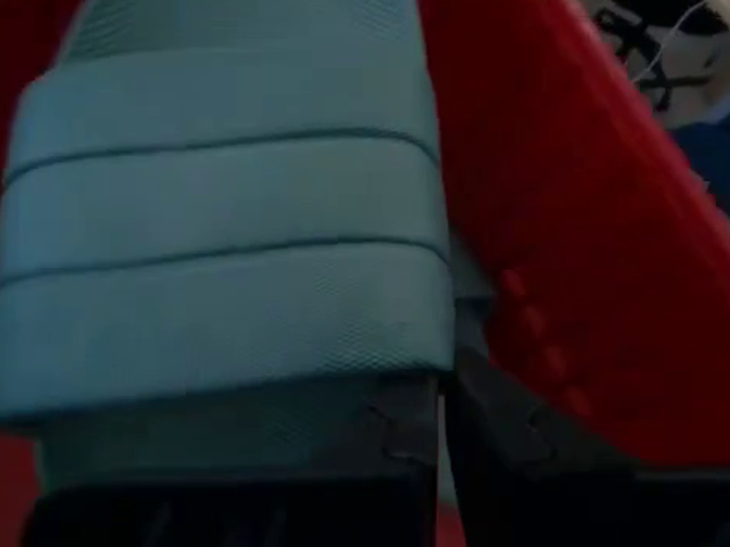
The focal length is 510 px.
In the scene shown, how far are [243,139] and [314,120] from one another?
0.047ft

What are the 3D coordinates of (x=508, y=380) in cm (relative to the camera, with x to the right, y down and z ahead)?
(2.4, 1.8, 8.2)

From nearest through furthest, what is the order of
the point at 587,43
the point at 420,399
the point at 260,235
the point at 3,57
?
the point at 420,399, the point at 260,235, the point at 3,57, the point at 587,43

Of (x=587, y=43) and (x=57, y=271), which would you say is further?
(x=587, y=43)

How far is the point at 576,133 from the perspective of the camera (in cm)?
29.4

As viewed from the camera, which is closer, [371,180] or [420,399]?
[420,399]

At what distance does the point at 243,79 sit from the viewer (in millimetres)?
105

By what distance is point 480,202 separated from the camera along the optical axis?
1.227 feet

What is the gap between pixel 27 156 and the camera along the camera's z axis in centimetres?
10.2

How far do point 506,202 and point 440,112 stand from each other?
93 mm

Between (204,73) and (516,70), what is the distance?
264 millimetres

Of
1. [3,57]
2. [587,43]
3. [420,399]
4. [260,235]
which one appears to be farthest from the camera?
[587,43]

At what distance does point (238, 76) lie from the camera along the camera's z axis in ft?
0.344

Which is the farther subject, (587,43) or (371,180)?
(587,43)

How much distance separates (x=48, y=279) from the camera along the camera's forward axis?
0.096 m

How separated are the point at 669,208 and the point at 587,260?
60 mm

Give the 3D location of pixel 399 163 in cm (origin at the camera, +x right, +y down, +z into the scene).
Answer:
(0.7, -2.1, 9.9)

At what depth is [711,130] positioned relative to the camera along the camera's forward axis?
1567 millimetres

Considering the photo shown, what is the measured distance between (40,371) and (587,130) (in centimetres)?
28.7

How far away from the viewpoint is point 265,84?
10.4 cm

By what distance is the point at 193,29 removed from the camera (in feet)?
0.364

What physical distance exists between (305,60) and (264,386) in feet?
0.216

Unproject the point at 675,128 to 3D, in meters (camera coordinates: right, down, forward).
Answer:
(1.052, -0.491, 1.669)
